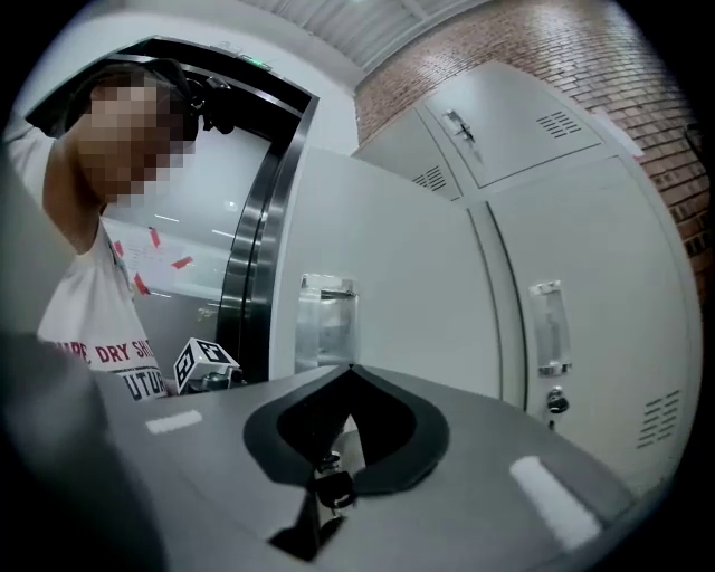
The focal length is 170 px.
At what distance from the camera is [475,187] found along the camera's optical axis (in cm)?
23.2

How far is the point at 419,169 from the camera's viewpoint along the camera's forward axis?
1.096 ft

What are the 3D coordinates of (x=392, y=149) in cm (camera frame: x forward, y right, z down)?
(41.9, 10.5, -40.0)

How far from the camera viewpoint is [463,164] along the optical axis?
0.25 meters

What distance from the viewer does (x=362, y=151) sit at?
541 millimetres

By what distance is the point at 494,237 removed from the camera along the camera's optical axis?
207 mm

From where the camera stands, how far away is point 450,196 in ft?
0.88

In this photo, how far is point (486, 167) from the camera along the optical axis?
8.53 inches

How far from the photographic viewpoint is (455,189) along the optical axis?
0.26 m

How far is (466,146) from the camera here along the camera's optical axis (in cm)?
24.8
